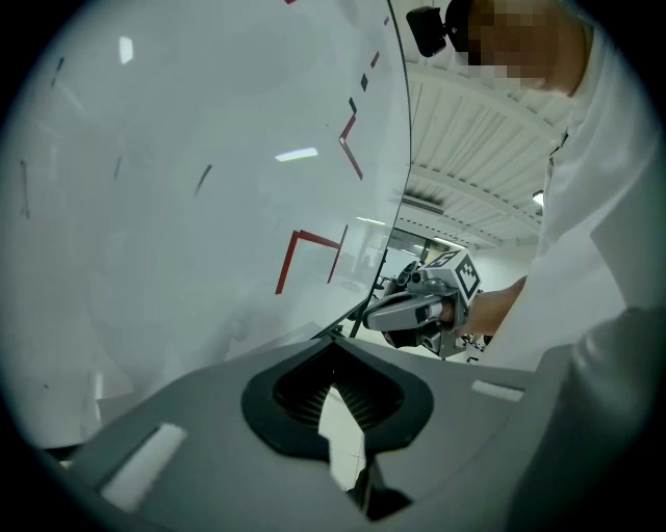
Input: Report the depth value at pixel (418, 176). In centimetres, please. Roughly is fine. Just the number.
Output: 271
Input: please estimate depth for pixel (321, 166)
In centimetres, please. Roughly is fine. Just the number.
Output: 17
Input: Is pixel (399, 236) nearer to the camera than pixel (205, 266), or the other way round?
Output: pixel (205, 266)
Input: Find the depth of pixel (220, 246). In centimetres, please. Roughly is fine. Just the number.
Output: 10
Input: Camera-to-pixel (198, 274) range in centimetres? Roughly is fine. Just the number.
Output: 9
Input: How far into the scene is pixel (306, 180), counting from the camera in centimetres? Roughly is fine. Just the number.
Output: 16
